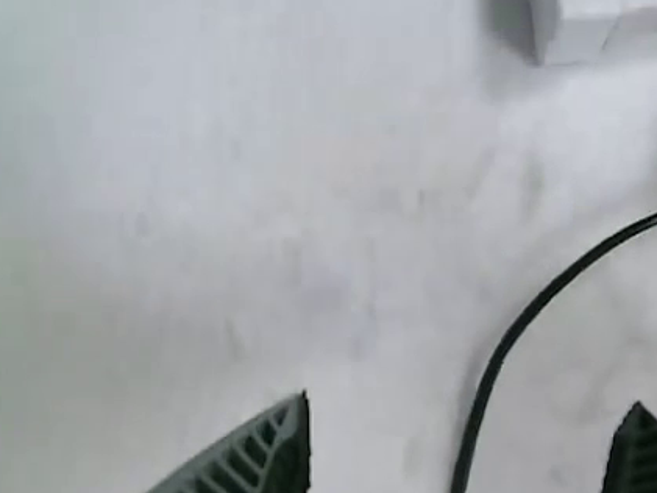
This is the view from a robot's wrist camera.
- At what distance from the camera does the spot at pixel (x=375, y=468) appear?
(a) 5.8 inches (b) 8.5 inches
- b
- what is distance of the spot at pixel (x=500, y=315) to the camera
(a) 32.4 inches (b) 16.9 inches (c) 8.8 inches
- c
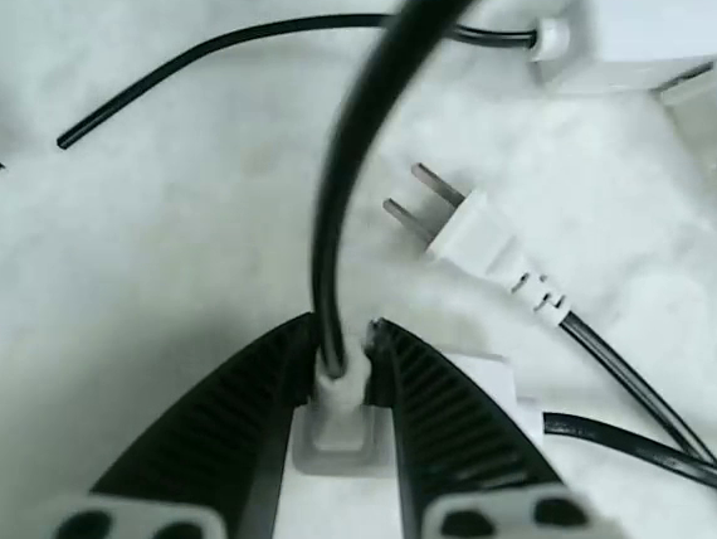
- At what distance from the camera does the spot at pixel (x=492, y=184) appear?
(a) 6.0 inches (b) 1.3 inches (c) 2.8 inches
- a
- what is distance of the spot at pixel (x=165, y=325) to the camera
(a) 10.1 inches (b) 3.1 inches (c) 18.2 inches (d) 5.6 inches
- d
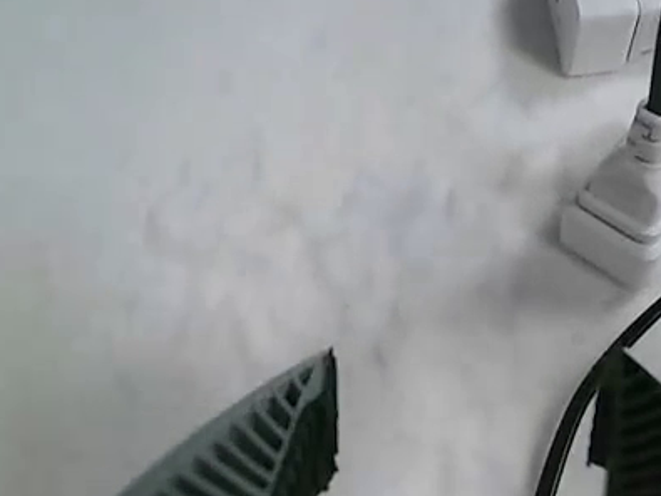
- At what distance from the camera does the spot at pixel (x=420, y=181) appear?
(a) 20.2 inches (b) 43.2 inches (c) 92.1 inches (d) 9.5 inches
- d
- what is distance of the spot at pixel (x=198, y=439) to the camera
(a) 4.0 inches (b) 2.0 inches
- a
